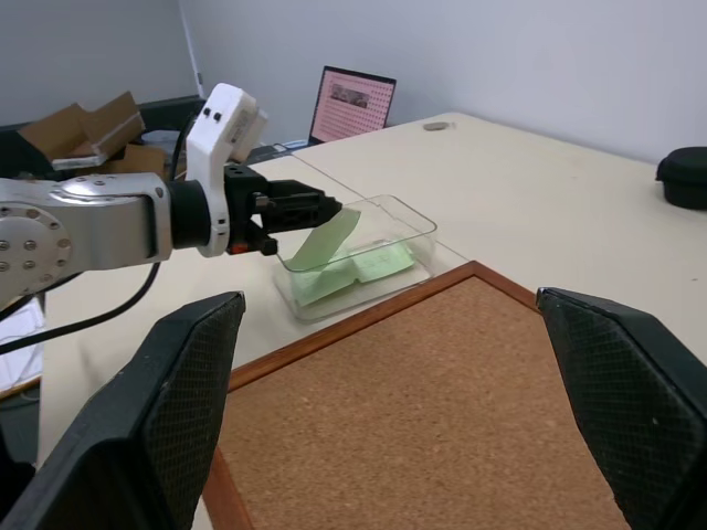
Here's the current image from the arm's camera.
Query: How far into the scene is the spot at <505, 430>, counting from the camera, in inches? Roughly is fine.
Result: 10 inches
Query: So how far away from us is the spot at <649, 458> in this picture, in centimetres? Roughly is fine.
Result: 6 centimetres
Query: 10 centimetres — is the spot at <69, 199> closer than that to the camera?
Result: No
